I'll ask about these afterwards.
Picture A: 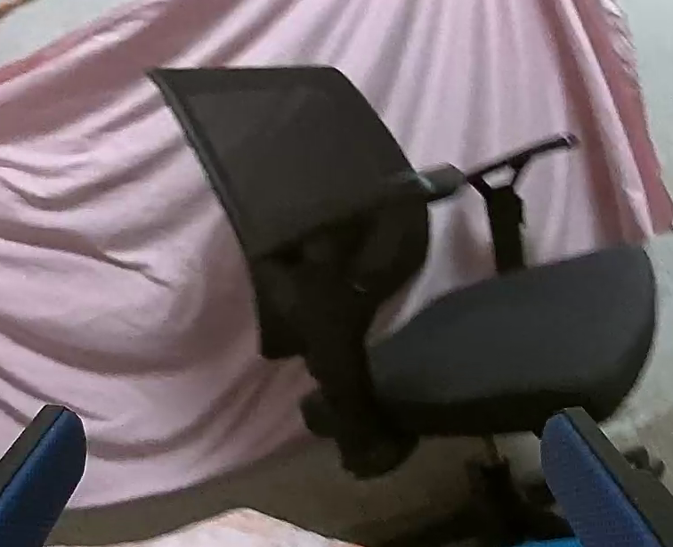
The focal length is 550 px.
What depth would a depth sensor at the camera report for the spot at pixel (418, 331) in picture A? 74.7 centimeters.
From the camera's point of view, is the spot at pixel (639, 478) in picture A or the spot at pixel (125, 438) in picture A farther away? It would be the spot at pixel (125, 438) in picture A.
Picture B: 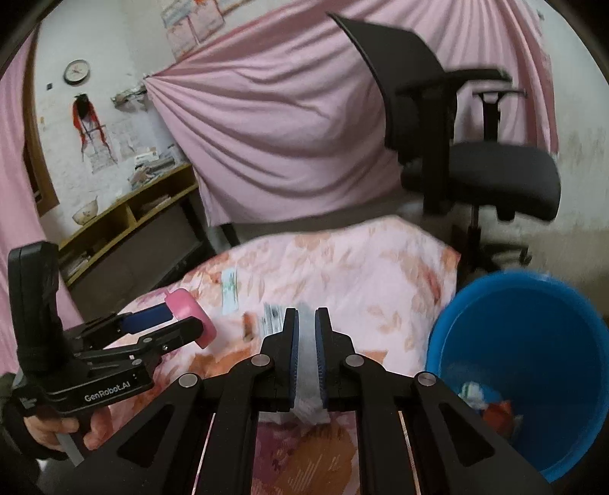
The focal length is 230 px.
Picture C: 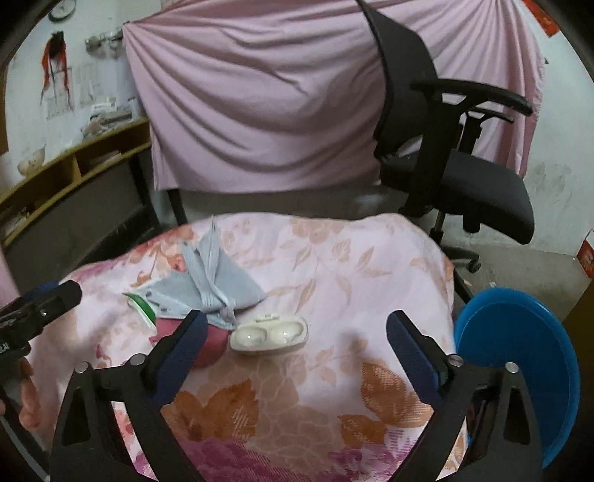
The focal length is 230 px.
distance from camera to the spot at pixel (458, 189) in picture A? 43.5 centimeters from the camera.
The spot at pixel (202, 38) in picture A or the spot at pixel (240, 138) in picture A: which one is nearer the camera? The nearer one is the spot at pixel (240, 138) in picture A.
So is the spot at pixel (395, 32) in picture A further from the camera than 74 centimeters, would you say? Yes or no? Yes
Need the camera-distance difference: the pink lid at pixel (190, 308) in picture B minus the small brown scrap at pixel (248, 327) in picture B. I'd say -6.7 centimeters.
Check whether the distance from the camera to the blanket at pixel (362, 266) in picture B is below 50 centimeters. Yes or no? Yes
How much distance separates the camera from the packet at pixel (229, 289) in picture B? Roughly 30.5 centimeters from the viewpoint.
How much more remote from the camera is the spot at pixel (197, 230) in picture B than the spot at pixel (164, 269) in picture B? Around 20.7 centimeters deeper.
